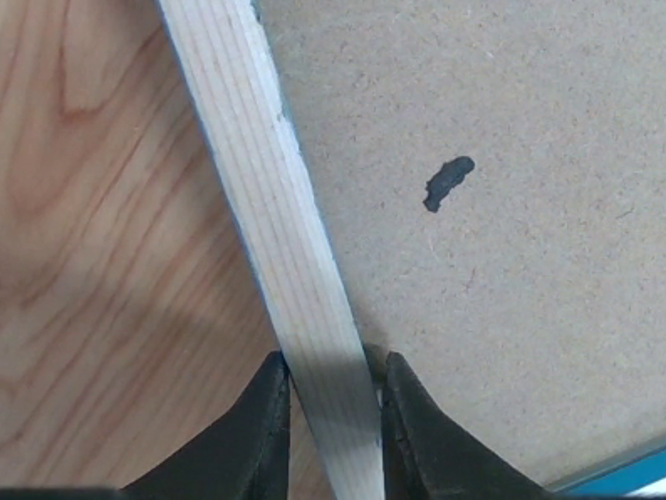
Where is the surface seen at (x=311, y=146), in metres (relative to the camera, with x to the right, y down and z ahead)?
(-0.004, -0.019, 0.135)

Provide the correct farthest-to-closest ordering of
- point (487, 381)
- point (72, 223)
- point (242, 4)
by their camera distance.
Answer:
1. point (487, 381)
2. point (72, 223)
3. point (242, 4)

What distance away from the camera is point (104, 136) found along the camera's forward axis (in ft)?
0.44

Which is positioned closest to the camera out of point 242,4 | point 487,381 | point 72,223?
point 242,4

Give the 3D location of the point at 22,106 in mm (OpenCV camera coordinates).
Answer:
(-55, -25, 129)

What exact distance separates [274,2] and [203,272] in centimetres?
5.4

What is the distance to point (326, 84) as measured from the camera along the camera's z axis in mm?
132

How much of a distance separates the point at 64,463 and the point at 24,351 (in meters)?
0.03

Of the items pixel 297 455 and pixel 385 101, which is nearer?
pixel 385 101

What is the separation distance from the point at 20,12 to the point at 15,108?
1.6cm

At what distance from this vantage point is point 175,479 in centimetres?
8.2

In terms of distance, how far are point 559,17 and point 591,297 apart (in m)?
0.06

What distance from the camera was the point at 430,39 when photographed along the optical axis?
0.437 ft

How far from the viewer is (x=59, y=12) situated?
0.414ft

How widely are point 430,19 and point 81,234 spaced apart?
0.08 meters

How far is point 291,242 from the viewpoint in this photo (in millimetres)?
129

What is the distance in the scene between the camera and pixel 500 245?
0.491 ft

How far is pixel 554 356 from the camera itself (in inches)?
6.36

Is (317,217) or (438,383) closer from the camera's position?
(317,217)

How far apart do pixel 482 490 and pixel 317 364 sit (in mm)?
64

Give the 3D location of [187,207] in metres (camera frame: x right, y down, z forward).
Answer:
(-0.028, -0.008, 0.142)

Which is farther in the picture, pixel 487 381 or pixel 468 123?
pixel 487 381

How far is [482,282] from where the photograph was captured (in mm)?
152
